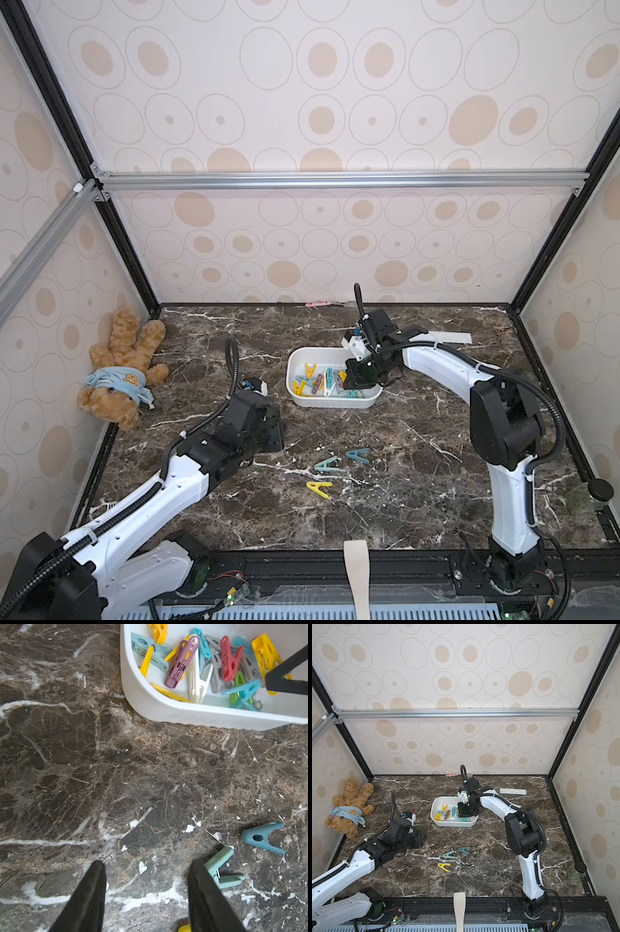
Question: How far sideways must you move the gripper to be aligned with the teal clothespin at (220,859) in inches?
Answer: Right 3.0 inches

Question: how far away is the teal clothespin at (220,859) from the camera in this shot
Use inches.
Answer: 8.6 inches

